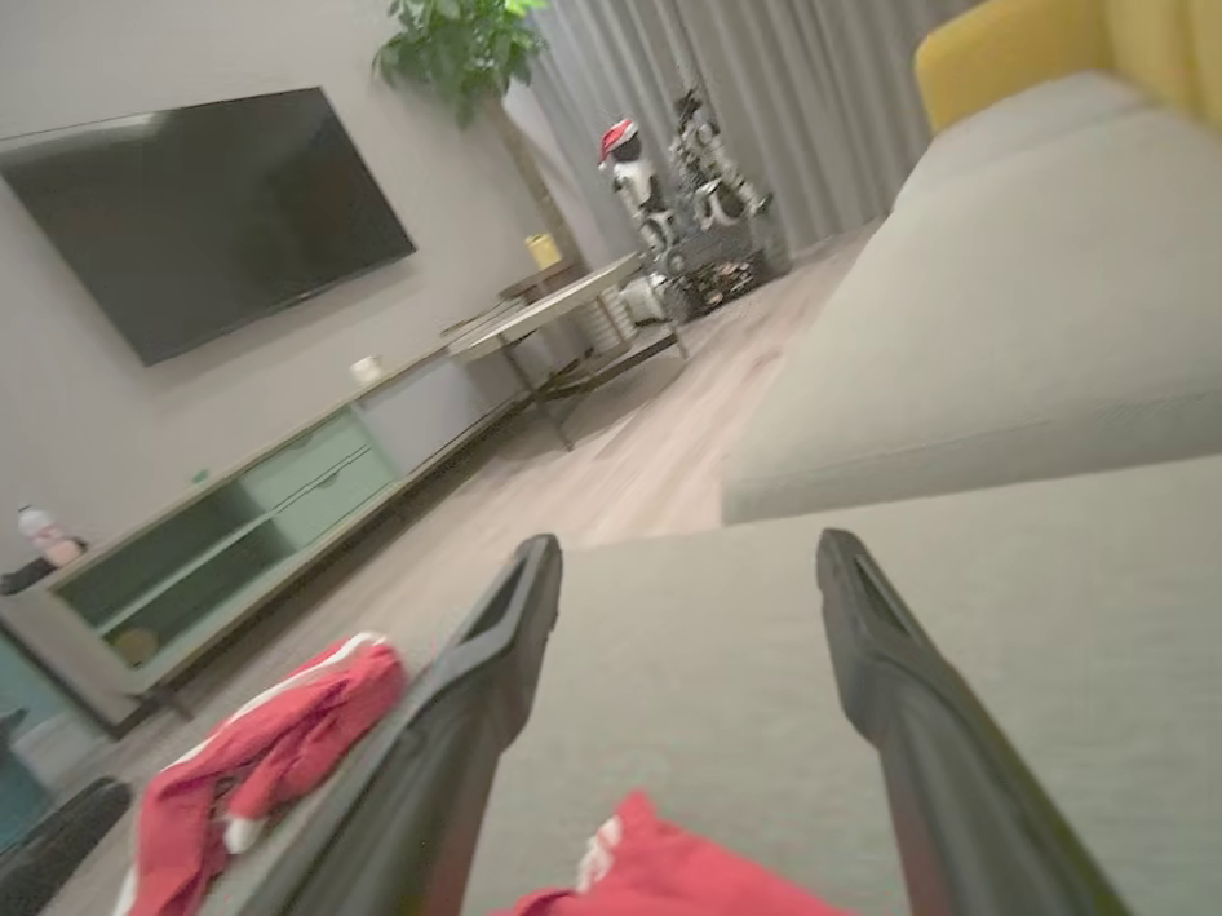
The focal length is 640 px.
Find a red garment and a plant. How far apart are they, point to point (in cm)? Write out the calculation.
Red garment: pixel (274, 749), depth ~ 40.1 cm
Plant: pixel (464, 45), depth ~ 291.2 cm
Gap across the image ~ 241.1 cm
Depth gap = 291.2 - 40.1 = 251.1 cm
Straight-line distance = sqrt(gap across the image**2 + depth gap**2) = sqrt(241.1**2 + 251.1**2) = 348.1 cm
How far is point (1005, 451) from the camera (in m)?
0.474
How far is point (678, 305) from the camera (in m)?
3.361
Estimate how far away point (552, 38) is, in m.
3.585
